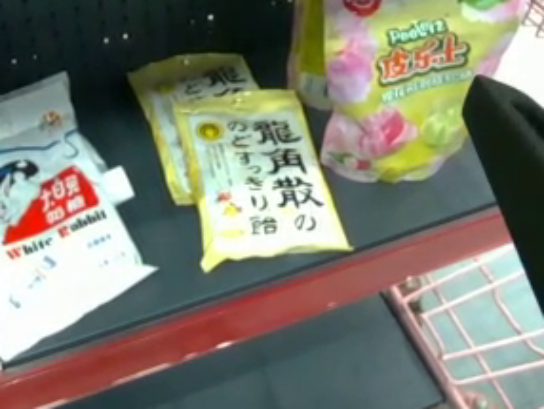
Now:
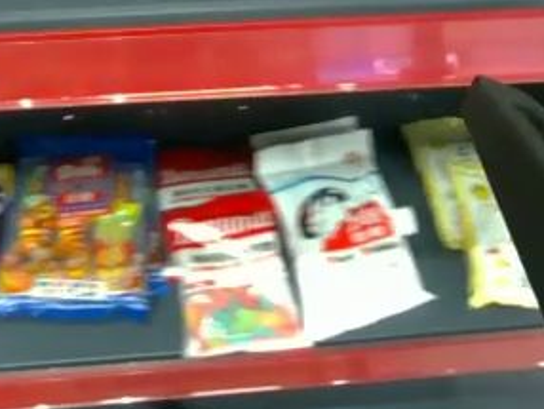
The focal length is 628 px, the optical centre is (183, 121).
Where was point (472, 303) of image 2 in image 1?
[204, 266]
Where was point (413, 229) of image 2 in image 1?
[129, 192]
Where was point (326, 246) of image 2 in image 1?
[9, 236]
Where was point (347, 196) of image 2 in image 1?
[36, 168]
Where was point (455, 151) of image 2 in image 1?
[184, 90]
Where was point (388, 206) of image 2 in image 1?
[94, 170]
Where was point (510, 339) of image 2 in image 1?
[253, 299]
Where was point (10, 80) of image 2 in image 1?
out of view
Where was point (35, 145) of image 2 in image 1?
out of view
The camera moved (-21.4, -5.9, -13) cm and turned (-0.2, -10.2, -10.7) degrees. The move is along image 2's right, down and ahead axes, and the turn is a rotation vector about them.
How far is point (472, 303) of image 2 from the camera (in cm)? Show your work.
Same point in image 1: (204, 266)
Lens distortion: small
With the camera's turn undone = (204, 266) rotated by (0.2, 10.2, 10.7) degrees = (289, 278)
Shift in x = 289 - 472 = -183 px
Pixels from centre = 289 - 183 = 106 px
Depth = (focal length * move right - pixels from centre * move ahead) / shift = (628 * (-21.4) - 106 * (-13)) / (-183) = (-13439.2 - (-1378)) / (-183) = -12061.2 / (-183) = 65.9 cm
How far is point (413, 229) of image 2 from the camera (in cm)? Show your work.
Same point in image 1: (129, 192)
Lens distortion: small
With the camera's turn undone = (129, 192) rotated by (0.2, 10.2, 10.7) degrees = (228, 189)
Shift in x = 228 - 413 = -185 px
Pixels from centre = 228 - 183 = 45 px
Depth = (focal length * move right - pixels from centre * move ahead) / shift = (628 * (-21.4) - 45 * (-13)) / (-185) = (-13439.2 - (-585)) / (-185) = -12854.2 / (-185) = 69.5 cm
